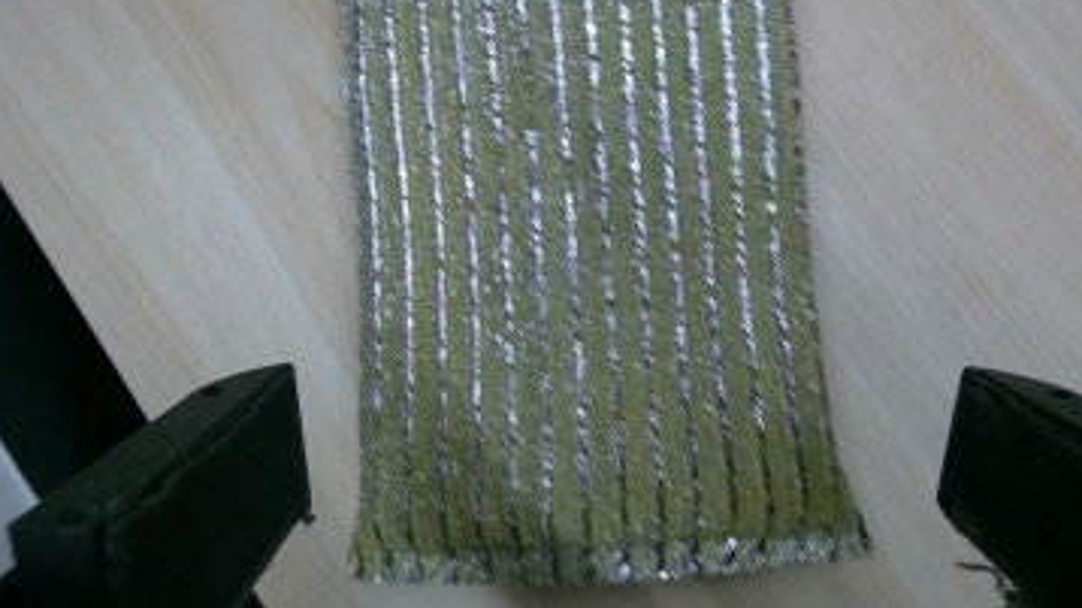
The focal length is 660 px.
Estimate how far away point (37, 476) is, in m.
0.139
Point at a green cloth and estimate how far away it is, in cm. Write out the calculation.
Pixel: (599, 440)
Edges: (364, 285), (808, 275)
Span in the image = √((808 − 364)² + (285 − 275)²) = 444 px
Physical span ≈ 9.2 cm
Distance = focal length × physical span ÷ span in the image = 660 × 9.2 ÷ 444 = 13.7 cm
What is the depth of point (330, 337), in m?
0.138
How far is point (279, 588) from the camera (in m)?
0.134
